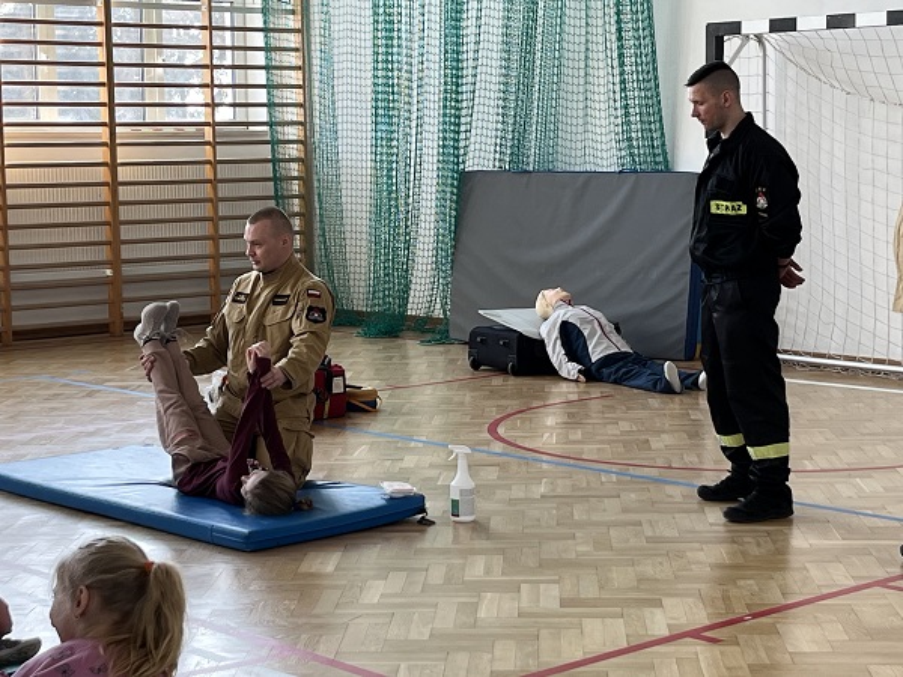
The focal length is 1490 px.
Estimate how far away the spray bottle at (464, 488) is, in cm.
553.9
